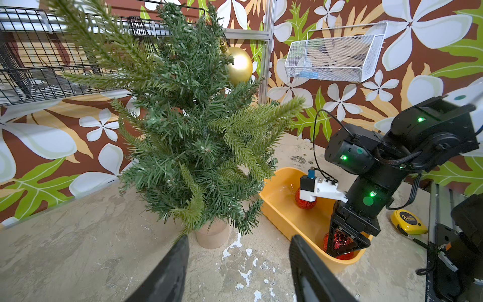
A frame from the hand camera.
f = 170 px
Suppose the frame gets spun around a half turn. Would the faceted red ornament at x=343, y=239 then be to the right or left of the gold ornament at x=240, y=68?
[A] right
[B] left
[B] left
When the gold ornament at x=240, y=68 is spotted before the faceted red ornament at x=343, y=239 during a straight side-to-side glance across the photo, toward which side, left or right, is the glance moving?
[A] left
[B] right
[B] right
